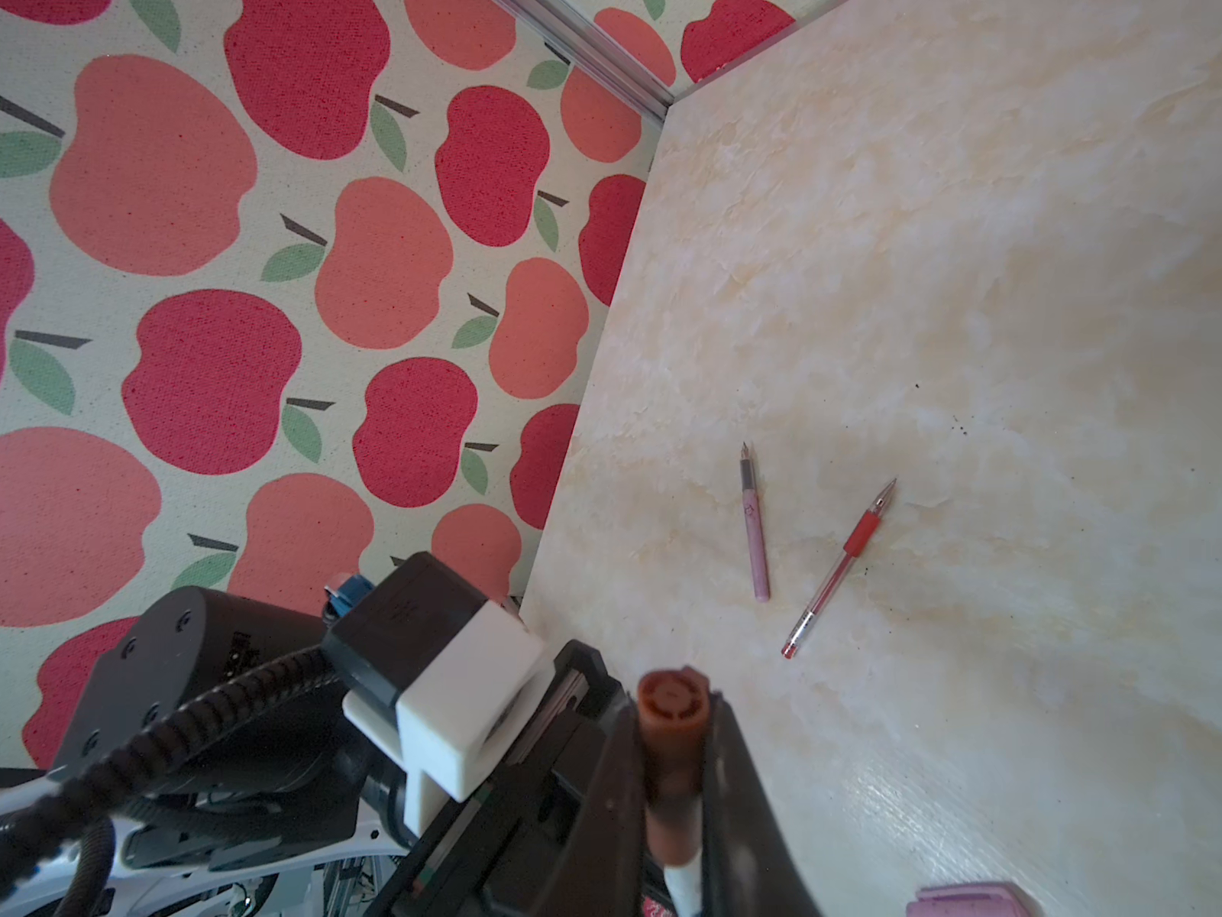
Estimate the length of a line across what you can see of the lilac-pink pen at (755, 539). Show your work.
True size: about 12.2 cm
Opposite edges: (743, 443), (763, 601)
Size in pixels = sqrt((763 - 743)^2 + (601 - 443)^2) = 159 px
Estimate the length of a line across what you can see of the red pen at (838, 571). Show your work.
True size: about 14.0 cm
Opposite edges: (786, 658), (895, 478)
Size in pixels = sqrt((895 - 786)^2 + (658 - 478)^2) = 210 px
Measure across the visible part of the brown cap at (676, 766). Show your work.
True size: about 3.4 cm
Opposite edges: (672, 670), (681, 865)
Size in pixels = sqrt((681 - 672)^2 + (865 - 670)^2) = 195 px
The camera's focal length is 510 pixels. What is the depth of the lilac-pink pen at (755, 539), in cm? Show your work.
Depth = focal length * true size / size in pixels = 510 * 12.2 / 159 = 39.1 cm
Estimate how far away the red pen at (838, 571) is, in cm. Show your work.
Depth = focal length * true size / size in pixels = 510 * 14.0 / 210 = 34.0 cm
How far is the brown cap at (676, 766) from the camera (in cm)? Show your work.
Depth = focal length * true size / size in pixels = 510 * 3.4 / 195 = 8.9 cm
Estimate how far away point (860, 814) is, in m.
0.303
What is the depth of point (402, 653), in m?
0.120
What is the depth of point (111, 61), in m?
0.470
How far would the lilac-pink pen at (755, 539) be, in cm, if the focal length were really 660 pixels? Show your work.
Depth = focal length * true size / size in pixels = 660 * 12.2 / 159 = 50.6 cm
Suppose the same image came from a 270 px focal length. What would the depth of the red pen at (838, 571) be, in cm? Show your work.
Depth = focal length * true size / size in pixels = 270 * 14.0 / 210 = 18.0 cm
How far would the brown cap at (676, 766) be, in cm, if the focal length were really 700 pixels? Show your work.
Depth = focal length * true size / size in pixels = 700 * 3.4 / 195 = 12.2 cm
